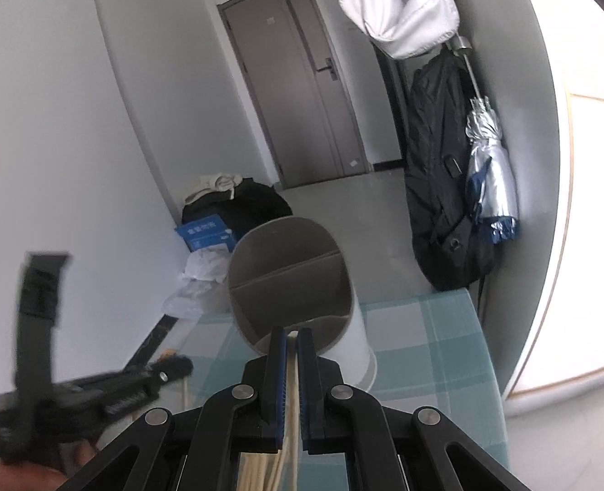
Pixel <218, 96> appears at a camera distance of 1.9 m.
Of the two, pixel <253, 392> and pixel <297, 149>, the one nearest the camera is pixel <253, 392>.
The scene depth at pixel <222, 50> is 2.0 m.
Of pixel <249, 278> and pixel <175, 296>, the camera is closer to pixel <249, 278>.
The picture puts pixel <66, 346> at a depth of 0.7 m.
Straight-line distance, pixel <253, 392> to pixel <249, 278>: 0.2 m.
